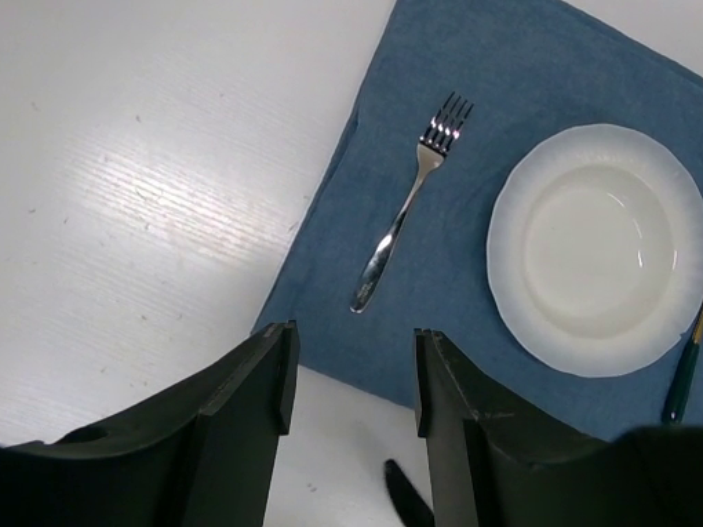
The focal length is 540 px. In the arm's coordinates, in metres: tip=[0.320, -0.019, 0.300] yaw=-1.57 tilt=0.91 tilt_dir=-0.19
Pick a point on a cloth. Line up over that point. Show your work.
Cloth: pixel (543, 69)
Going straight down, the gripper lands at: (283, 301)
Offset right in the image ≈ 0.216 m
Offset up in the image ≈ 0.198 m
Image right, in the arm's axes = (cos(yaw), sin(yaw)) = (cos(-1.57), sin(-1.57)) = (0.001, -1.000)
Image up, in the arm's axes = (-sin(yaw), cos(yaw)) = (1.000, 0.001)
Move = offset right × image right + offset up × image up = 0.216 × (0.001, -1.000) + 0.198 × (1.000, 0.001) = (0.198, -0.216) m
Target = tip + move = (0.320, -0.019) + (0.198, -0.216) = (0.518, -0.235) m
Length of the move = √(0.198² + (-0.216)²) = 0.293 m
Lined up before moving (within 0.02 m)? 0.293 ≥ 0.02, so no
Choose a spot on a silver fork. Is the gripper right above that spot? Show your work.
Silver fork: pixel (436, 141)
Going straight down, the gripper lands at: (283, 301)
Offset right in the image ≈ 0.122 m
Offset up in the image ≈ 0.131 m
Image right, in the arm's axes = (cos(yaw), sin(yaw)) = (cos(-1.57), sin(-1.57)) = (0.001, -1.000)
Image up, in the arm's axes = (-sin(yaw), cos(yaw)) = (1.000, 0.001)
Move = offset right × image right + offset up × image up = 0.122 × (0.001, -1.000) + 0.131 × (1.000, 0.001) = (0.131, -0.122) m
Target = tip + move = (0.320, -0.019) + (0.131, -0.122) = (0.451, -0.141) m
Length of the move = √(0.131² + (-0.122)²) = 0.179 m
Lined up (within 0.02 m)? 0.179 ≥ 0.02, so no
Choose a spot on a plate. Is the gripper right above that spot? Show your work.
Plate: pixel (598, 239)
Going straight down, the gripper lands at: (283, 301)
Offset right in the image ≈ 0.272 m
Offset up in the image ≈ 0.054 m
Image right, in the arm's axes = (cos(yaw), sin(yaw)) = (cos(-1.57), sin(-1.57)) = (0.001, -1.000)
Image up, in the arm's axes = (-sin(yaw), cos(yaw)) = (1.000, 0.001)
Move = offset right × image right + offset up × image up = 0.272 × (0.001, -1.000) + 0.054 × (1.000, 0.001) = (0.054, -0.272) m
Target = tip + move = (0.320, -0.019) + (0.054, -0.272) = (0.374, -0.291) m
Length of the move = √(0.054² + (-0.272)²) = 0.277 m
Lined up (within 0.02 m)? 0.277 ≥ 0.02, so no
